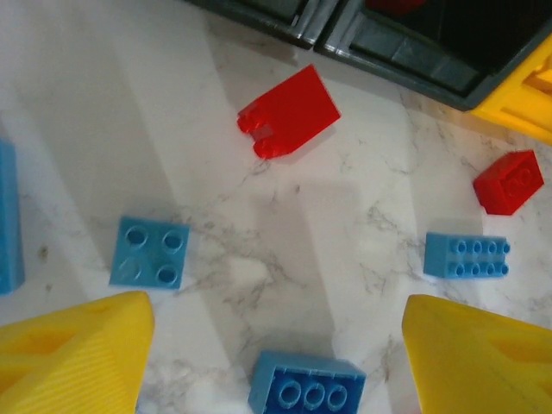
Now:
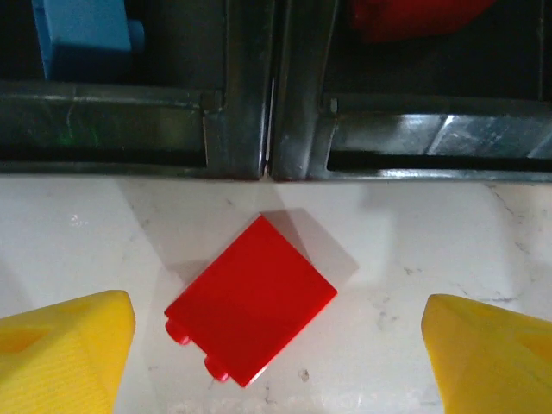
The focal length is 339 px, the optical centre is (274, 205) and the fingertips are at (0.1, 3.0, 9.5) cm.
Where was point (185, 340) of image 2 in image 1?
[257, 125]
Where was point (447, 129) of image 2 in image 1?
[403, 45]
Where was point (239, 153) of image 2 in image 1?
[312, 23]
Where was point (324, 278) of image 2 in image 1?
[334, 107]
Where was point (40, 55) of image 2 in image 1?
out of view
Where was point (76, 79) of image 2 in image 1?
out of view
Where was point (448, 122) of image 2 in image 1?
[405, 41]
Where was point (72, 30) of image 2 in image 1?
out of view
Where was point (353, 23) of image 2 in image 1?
out of view
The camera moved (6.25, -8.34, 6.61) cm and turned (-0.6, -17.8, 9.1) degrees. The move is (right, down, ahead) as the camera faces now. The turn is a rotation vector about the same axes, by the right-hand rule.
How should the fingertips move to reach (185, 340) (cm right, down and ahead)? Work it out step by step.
Match in image 1: (257, 125)
Lens distortion: small
Corrected for the turn = (257, 125) rotated by (0.6, 17.8, -9.1) degrees = (351, 114)
Disparity in y = 114 - 340 = -226 px
Pixels from centre = 114 - 205 = -91 px
Depth = (focal length · move down - pixels from centre · move ahead) / disparity = (339 · (-8.34) - (-91) · 6.61) / (-226) = (-2827.26 - (-601.51)) / (-226) = -2225.75 / (-226) = 9.8 cm
Right of the camera = (x - centre x) · depth / focal length = (185 - 274) · 9.8 / 339 = -2.6 cm
Down from the camera = (y - centre y) · depth / focal length = (340 - 205) · 9.8 / 339 = 3.9 cm
Offset = (right, down, depth) - fingertips = (-2.6, 3.9, 9.8) - (0.1, 3.0, 9.5) = (-2.7, 0.9, 0.3) cm
Would closing now pinch that exact spot? maybe
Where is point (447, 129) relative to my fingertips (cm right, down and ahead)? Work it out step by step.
Match in image 1: (403, 45)
Lens distortion: small
Corrected for the turn = (403, 45) rotated by (0.6, 17.8, -9.1) degrees = (510, -20)
Disparity in y = -20 - 129 = -149 px
Pixels from centre = -20 - 205 = -225 px
Depth = (focal length · move down - pixels from centre · move ahead) / disparity = (339 · (-8.34) - (-225) · 6.61) / (-149) = (-2827.26 - (-1487.25)) / (-149) = -1340.01 / (-149) = 9.0 cm
Right of the camera = (x - centre x) · depth / focal length = (447 - 274) · 9.0 / 339 = 4.6 cm
Down from the camera = (y - centre y) · depth / focal length = (129 - 205) · 9.0 / 339 = -2.0 cm
Offset = (right, down, depth) - fingertips = (4.6, -2.0, 9.0) - (0.1, 3.0, 9.5) = (4.5, -5.0, -0.5) cm
Would closing now pinch that exact spot? no
